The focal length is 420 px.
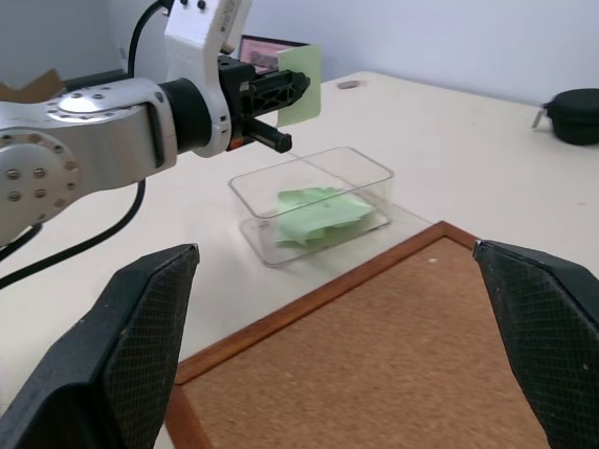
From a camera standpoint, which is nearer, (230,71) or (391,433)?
(391,433)

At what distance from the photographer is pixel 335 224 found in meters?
0.398

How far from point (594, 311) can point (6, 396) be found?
348 mm

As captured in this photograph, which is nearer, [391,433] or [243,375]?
[391,433]

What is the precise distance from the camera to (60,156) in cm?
21.2

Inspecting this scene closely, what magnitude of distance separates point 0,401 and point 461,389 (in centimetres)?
30.5

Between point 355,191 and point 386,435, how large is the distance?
8.49 inches

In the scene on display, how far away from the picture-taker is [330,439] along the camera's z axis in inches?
8.98

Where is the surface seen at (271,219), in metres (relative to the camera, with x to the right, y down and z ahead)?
(-0.024, -0.005, 0.363)

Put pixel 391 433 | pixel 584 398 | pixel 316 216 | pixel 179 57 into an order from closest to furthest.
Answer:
pixel 584 398, pixel 391 433, pixel 179 57, pixel 316 216

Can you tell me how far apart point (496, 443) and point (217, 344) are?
182mm

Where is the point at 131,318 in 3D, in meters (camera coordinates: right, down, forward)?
(-0.026, 0.015, 0.065)

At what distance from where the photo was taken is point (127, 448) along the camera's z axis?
6.2 cm

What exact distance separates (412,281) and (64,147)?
25.8cm

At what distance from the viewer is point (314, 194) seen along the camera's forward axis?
0.433 metres

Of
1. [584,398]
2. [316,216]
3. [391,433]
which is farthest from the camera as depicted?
[316,216]

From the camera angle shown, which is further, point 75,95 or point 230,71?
point 230,71

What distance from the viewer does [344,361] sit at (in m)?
0.271

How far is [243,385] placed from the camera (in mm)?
264

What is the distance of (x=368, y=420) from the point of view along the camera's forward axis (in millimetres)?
235

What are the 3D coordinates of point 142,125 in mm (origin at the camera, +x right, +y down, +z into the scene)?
(-91, -58, 239)

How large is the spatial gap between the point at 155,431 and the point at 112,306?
24mm

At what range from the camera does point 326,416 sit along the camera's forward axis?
24.0cm
